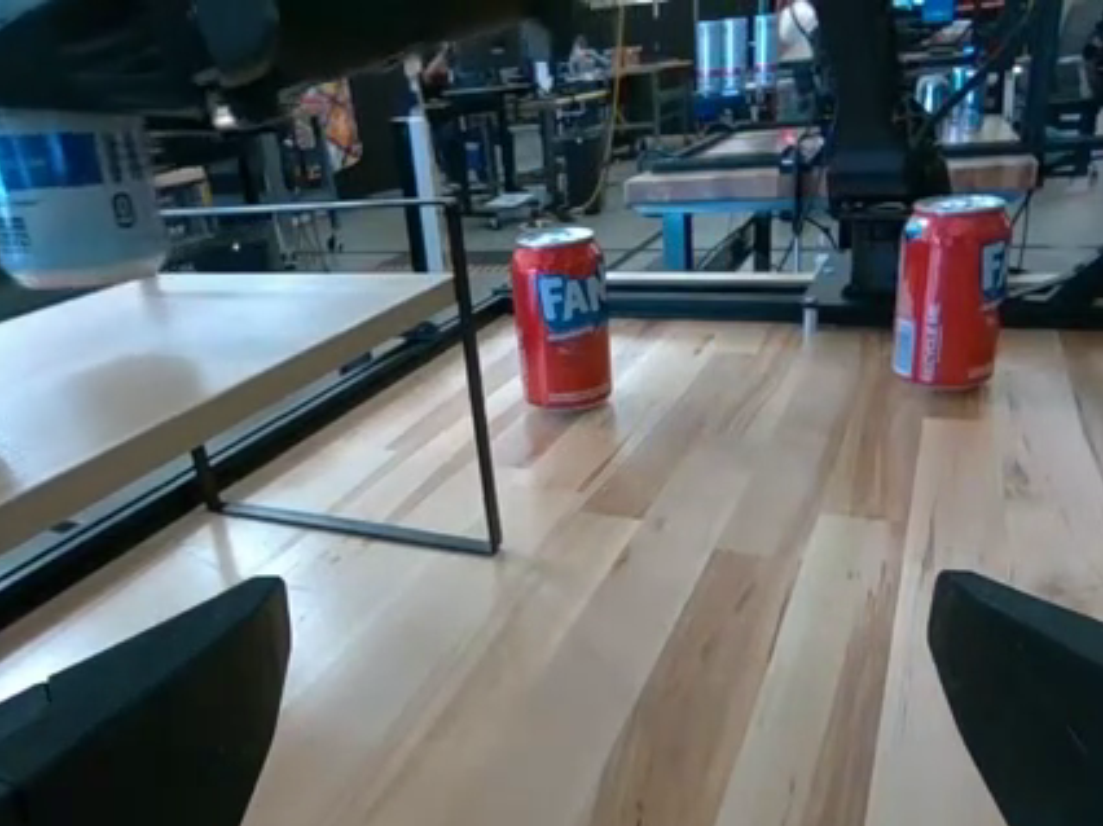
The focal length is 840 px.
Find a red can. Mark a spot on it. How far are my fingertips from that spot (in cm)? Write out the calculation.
Where the fingertips would meet: pixel (611, 619), depth ~ 11.0 cm
Red can: pixel (956, 234), depth ~ 53.0 cm
Ahead = object depth - fingertip depth = 53.0 - 11.0 = 42.0 cm
Right of the fingertips ~ 25.9 cm
Down from the fingertips ~ -17.1 cm
Straight-line distance = sqrt(ahead**2 + right**2 + down**2) = sqrt(42.0**2 + 25.9**2 + (-17.1)**2) = 52.2 cm
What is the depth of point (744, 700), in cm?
32.5
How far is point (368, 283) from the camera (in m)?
0.383
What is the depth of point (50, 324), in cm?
37.5
